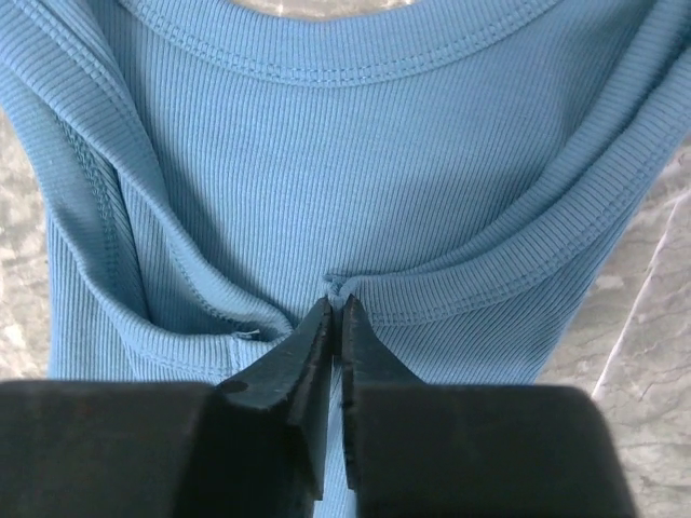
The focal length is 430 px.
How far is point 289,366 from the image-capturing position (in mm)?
87

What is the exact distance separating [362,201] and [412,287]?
0.034 meters

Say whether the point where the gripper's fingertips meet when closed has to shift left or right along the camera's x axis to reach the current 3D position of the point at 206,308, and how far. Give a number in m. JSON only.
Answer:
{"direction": "left", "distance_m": 0.049}

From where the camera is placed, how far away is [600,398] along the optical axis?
6.29 inches

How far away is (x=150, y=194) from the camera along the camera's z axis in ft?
0.438

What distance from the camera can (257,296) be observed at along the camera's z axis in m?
0.155

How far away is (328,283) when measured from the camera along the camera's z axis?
15.0cm

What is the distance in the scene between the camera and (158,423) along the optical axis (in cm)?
3.2

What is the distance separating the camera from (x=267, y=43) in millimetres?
130

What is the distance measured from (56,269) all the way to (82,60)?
74 mm

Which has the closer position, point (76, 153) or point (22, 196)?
point (76, 153)

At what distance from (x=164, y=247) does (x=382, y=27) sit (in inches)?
4.08

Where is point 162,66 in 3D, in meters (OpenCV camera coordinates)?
(-0.061, -0.061, 0.134)

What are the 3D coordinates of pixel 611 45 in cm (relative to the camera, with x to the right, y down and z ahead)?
(7.5, -6.1, 12.2)

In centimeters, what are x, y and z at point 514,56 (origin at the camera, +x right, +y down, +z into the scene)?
(4.7, -5.9, 12.4)

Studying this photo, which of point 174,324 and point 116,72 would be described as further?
point 174,324

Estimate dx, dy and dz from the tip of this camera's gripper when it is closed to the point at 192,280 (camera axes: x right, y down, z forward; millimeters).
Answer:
(-53, -10, 3)

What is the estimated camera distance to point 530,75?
0.125 meters

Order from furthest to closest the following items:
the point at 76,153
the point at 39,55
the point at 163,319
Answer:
the point at 163,319
the point at 76,153
the point at 39,55

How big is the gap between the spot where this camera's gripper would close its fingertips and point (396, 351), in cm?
2.5

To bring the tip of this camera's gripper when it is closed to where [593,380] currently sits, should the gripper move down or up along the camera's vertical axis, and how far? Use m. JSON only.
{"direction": "down", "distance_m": 0.028}

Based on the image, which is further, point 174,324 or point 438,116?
point 174,324

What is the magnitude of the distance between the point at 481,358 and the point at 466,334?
0.012 metres

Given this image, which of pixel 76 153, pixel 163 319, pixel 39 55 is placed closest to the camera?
pixel 39 55

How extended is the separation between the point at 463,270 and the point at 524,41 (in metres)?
0.071

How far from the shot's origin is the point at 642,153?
12.1 cm

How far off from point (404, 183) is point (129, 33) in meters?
0.099
